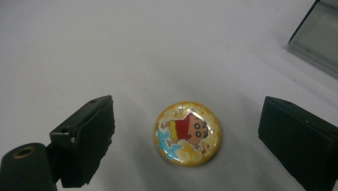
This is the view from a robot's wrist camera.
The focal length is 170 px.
more distant: the spot at pixel (288, 142) or the round yellow badge seen at (187, 132):
The round yellow badge seen at (187, 132).
the spot at pixel (238, 143) observed depth:
11.3 centimeters.
the spot at pixel (8, 141) distance from viewpoint:
12.5 centimeters.
the spot at pixel (123, 51) camera distance:
16.1 centimeters.
the spot at pixel (316, 89)–the round yellow badge seen at (187, 132) distance:
10.3 centimeters.
nearest pick (the spot at pixel (316, 89), the spot at pixel (81, 172)):
The spot at pixel (81, 172).
3D distance between the spot at pixel (288, 142) and the spot at pixel (8, 141):
17.5 centimeters.
the spot at pixel (123, 51) / the spot at pixel (81, 172) distance:
12.1 centimeters.
